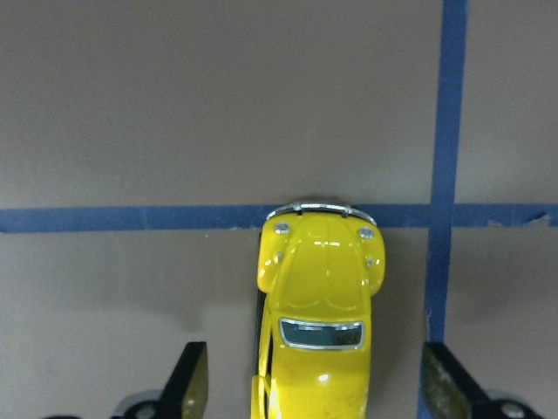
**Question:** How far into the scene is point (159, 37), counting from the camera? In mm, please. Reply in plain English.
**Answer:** The z-distance from the camera to point (159, 37) is 151mm.

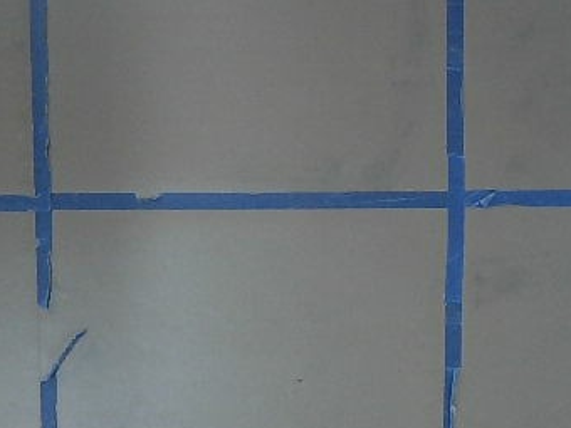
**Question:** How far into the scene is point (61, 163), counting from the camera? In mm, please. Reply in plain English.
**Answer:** The z-distance from the camera to point (61, 163) is 479mm.

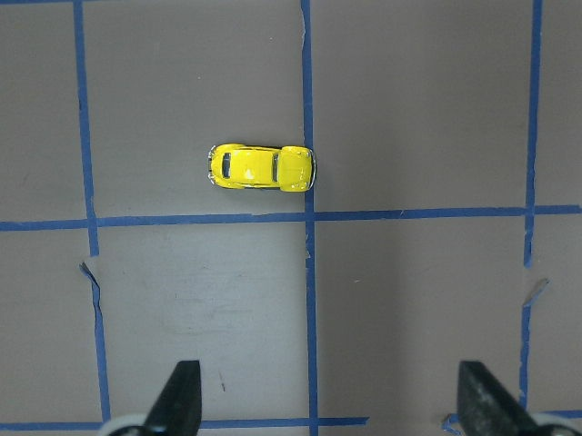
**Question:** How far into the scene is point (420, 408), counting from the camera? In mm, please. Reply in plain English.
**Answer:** The z-distance from the camera to point (420, 408) is 486mm.

